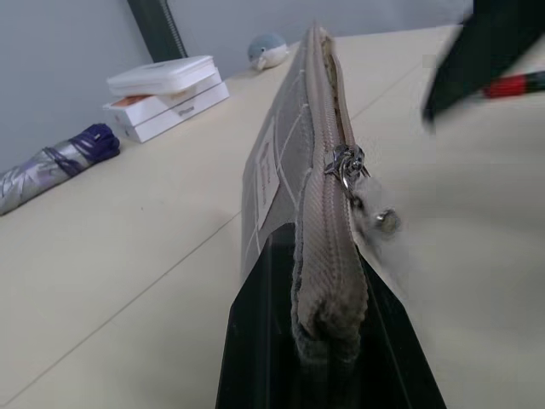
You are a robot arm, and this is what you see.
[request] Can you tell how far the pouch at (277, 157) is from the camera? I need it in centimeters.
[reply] 14 cm
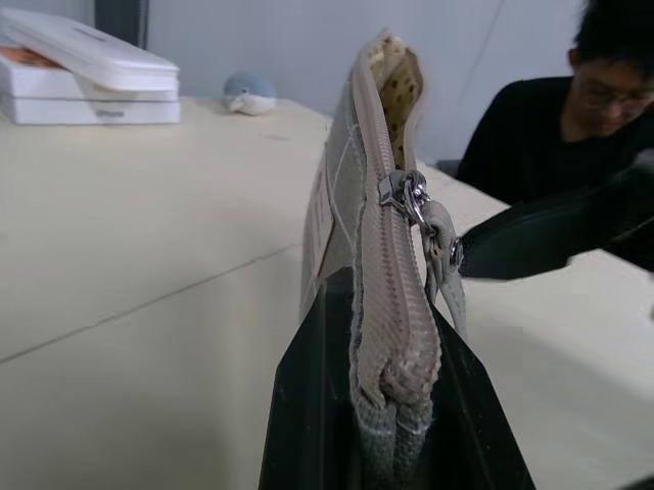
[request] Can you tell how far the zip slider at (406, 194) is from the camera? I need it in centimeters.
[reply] 8 cm
